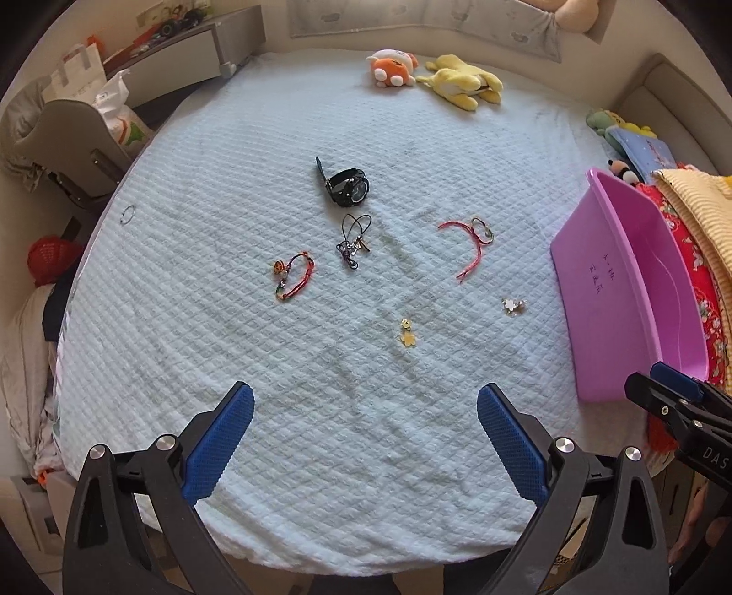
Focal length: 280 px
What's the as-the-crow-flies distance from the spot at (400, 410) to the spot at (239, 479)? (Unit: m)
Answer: About 0.230 meters.
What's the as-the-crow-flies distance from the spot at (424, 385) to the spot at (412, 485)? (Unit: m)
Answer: About 0.133 meters.
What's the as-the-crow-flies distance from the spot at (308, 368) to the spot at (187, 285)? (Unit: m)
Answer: About 0.242 meters.
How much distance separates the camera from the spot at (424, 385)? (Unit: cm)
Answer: 34.3 centimeters.
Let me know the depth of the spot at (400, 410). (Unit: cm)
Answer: Maybe 33.3 centimeters.
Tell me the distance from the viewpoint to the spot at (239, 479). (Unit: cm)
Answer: I'd estimate 28.2 centimeters.
